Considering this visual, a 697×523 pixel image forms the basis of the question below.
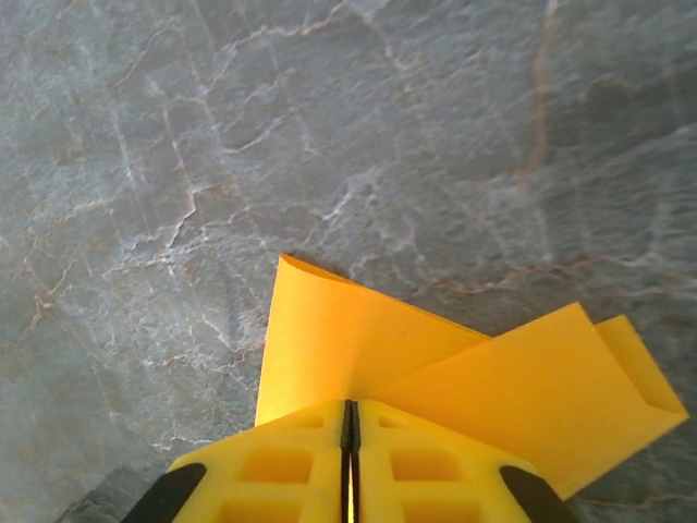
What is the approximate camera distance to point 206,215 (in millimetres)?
104

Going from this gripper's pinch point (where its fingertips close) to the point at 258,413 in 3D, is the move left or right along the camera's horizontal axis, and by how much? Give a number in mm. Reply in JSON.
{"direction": "left", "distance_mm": 25}

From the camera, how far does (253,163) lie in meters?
0.093

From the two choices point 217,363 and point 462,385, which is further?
point 217,363

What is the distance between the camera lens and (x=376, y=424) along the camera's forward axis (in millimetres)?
76

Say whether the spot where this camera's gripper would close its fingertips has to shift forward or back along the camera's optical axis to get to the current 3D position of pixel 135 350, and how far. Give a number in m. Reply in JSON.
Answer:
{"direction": "forward", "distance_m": 0.042}

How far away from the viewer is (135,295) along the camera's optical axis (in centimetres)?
12.8

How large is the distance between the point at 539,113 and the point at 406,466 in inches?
2.35

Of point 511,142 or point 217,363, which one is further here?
point 217,363

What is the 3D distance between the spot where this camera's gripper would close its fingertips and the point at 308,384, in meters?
0.013

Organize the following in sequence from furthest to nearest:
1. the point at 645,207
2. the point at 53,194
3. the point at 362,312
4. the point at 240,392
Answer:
the point at 53,194
the point at 240,392
the point at 362,312
the point at 645,207

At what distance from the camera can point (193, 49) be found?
0.094 meters

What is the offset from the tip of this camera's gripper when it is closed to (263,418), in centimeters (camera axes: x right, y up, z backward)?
(-2.4, -0.6, -1.6)

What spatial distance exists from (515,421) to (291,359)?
0.161ft

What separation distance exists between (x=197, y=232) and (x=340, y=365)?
1.97 inches

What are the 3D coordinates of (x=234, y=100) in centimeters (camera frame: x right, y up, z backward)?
(-2.6, 3.4, -9.2)

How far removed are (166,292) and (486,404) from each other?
9.0 centimetres

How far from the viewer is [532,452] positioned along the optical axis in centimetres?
7.1

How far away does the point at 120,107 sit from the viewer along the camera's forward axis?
0.112 metres

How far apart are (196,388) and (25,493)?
18.3 cm

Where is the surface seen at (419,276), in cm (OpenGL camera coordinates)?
(1.2, -0.3, -7.9)

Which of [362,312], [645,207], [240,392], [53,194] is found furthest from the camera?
[53,194]

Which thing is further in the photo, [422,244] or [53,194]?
[53,194]

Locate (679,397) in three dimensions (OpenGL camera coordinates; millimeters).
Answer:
(48, -20, -62)

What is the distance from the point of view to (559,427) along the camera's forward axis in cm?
6.8

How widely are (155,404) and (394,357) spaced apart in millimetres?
95

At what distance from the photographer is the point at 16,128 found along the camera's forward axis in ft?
0.462
